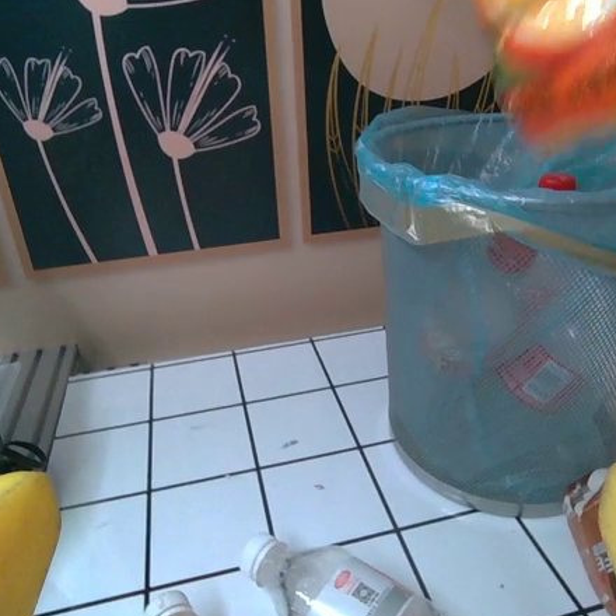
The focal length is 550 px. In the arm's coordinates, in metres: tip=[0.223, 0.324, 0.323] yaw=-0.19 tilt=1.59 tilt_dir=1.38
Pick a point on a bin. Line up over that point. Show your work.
Bin: at (426, 216)
Spot straight below the gripper: below the picture
Gap right in the picture ≈ 0.069 m
Gap up in the picture ≈ 0.269 m
Picture right, in the arm's axes = (cos(yaw), sin(yaw)) = (cos(-0.19), sin(-0.19)) = (0.982, -0.189)
Picture up, in the arm's axes = (-sin(yaw), cos(yaw)) = (0.189, 0.982)
Move = gap right · picture right + gap up · picture up = 0.069 · (0.982, -0.189) + 0.269 · (0.189, 0.982) = (0.119, 0.251) m
Target = tip + move = (0.223, 0.324) + (0.119, 0.251) = (0.342, 0.575) m
Length of the move = √(0.119² + 0.251²) = 0.278 m
Already lined up (within 0.02 m)? 0.278 ≥ 0.02, so no
